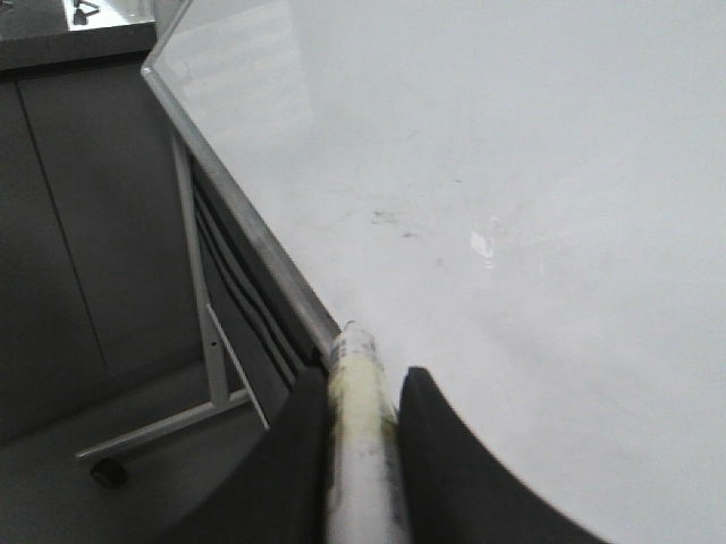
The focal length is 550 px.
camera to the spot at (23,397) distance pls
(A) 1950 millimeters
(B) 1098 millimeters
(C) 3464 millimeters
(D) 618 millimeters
B
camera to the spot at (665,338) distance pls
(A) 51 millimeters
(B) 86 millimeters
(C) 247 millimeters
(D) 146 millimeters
C
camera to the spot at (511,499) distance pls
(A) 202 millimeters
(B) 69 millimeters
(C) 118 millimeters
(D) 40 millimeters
B
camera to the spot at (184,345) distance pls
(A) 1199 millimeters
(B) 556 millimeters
A
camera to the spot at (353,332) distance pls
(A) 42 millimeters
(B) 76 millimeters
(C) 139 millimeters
C
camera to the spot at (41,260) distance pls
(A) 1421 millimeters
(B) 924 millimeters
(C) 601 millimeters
B
